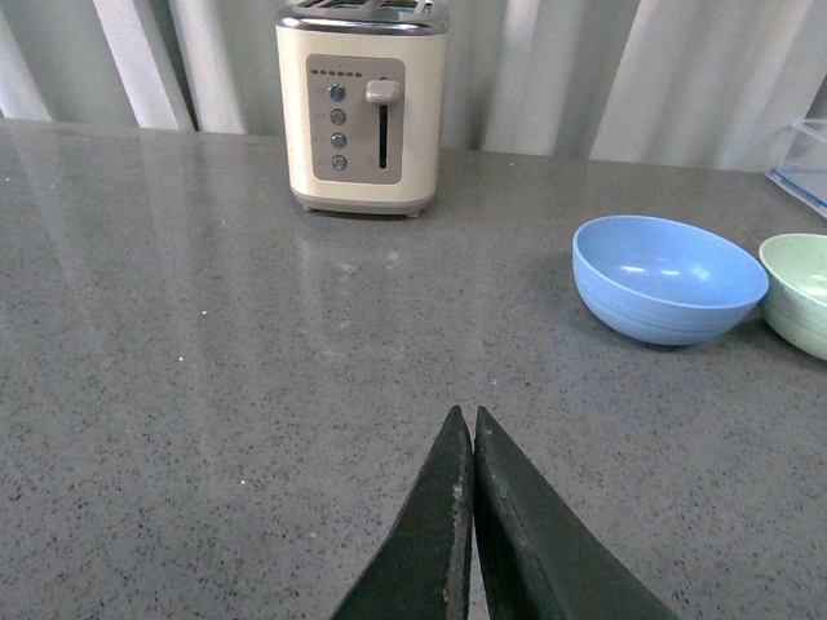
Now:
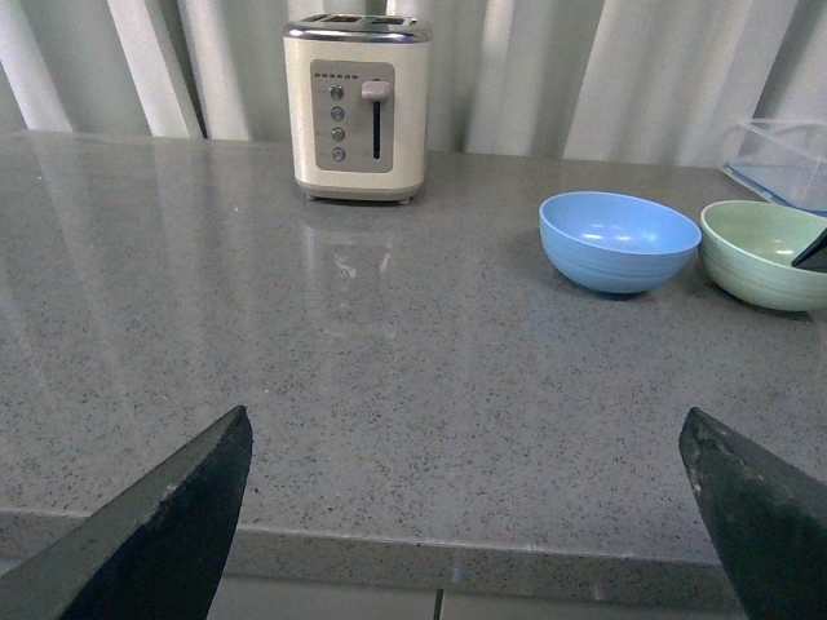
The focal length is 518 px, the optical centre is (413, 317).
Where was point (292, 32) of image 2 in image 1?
[286, 21]
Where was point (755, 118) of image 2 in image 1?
[808, 118]
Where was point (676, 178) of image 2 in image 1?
[716, 185]
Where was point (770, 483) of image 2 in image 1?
on the gripper
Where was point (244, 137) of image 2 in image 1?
[239, 130]
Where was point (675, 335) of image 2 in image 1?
[733, 402]
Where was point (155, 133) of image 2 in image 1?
[142, 124]
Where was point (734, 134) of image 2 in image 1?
[784, 136]
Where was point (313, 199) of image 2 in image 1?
[311, 211]
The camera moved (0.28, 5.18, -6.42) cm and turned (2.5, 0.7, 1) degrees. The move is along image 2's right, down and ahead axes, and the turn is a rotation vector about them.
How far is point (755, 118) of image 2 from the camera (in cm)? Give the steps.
Match in image 1: (808, 118)
Lens distortion: small
Without the rotation = (808, 118) rotated by (-2.5, -0.7, -1) degrees = (789, 139)
Disparity in x = 789 - 755 = 34 px
Pixels from centre = 789 - 413 = 376 px
Depth = (focal length * move right - pixels from centre * move ahead) / disparity = (518 * 0.28 - 376 * (-6.42)) / 34 = (145.04 - (-2413.92)) / 34 = 2558.96 / 34 = 75.3 cm
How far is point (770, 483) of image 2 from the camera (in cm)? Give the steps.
Match in image 1: it moves with the camera, so can't triangulate
Depth ~ 7.7 cm
